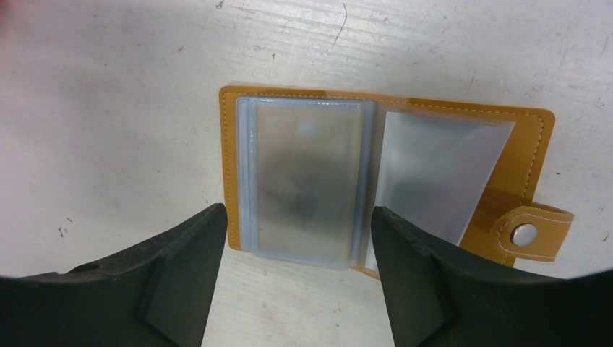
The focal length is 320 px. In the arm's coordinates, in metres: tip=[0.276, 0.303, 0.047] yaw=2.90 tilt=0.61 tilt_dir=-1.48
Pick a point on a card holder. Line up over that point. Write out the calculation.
Card holder: at (332, 153)
Going straight down, the gripper lands at: (307, 194)
Offset right in the picture ≈ 0.013 m
Offset up in the picture ≈ 0.024 m
Picture right, in the arm's axes = (cos(yaw), sin(yaw)) = (cos(2.90), sin(2.90)) = (-0.971, 0.239)
Picture up, in the arm's axes = (-sin(yaw), cos(yaw)) = (-0.239, -0.971)
Move = offset right * picture right + offset up * picture up = 0.013 * (-0.971, 0.239) + 0.024 * (-0.239, -0.971) = (-0.018, -0.020) m
New position = tip + move = (0.276, 0.303) + (-0.018, -0.020) = (0.258, 0.283) m
Length of the move = sqrt((-0.018)^2 + (-0.020)^2) = 0.027 m
Lined up to begin with (within 0.02 m)? 0.027 >= 0.02, so no
